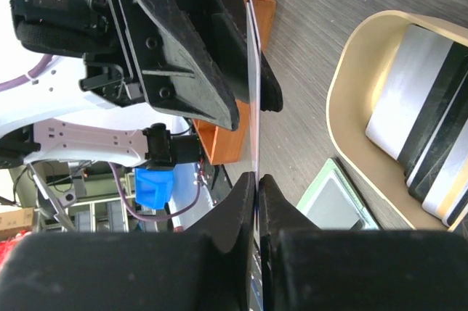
Where does the beige tray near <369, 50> sit laterally compared with the fingertips, in m? Reply in plain English. Answer: Roughly 0.078m right for the beige tray.
The card near <423, 51>, left of the hand or right of it? Reply in plain English. Answer: Right!
what's the forward distance to the card near <423, 51> from the fingertips along the gripper's pointing direction
[m] Reply in plain English. Answer: 0.086m or so.
